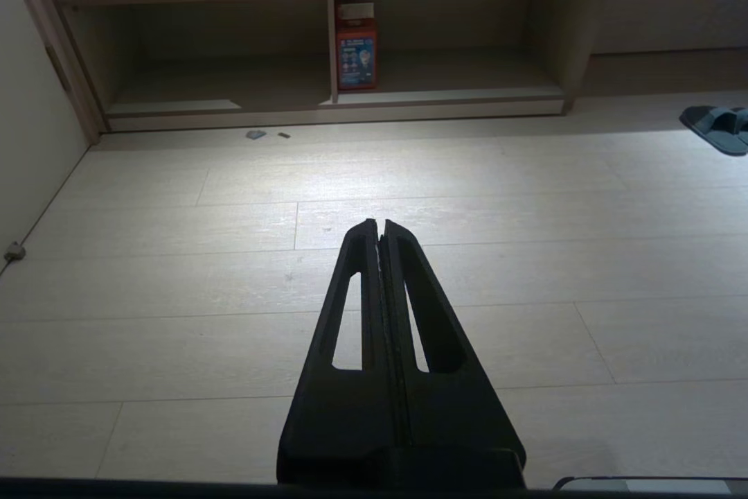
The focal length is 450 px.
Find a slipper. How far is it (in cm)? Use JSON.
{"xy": [708, 120], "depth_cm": 142.6}
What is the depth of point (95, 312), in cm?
98.2
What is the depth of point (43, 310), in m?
0.99
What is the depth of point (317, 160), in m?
1.40
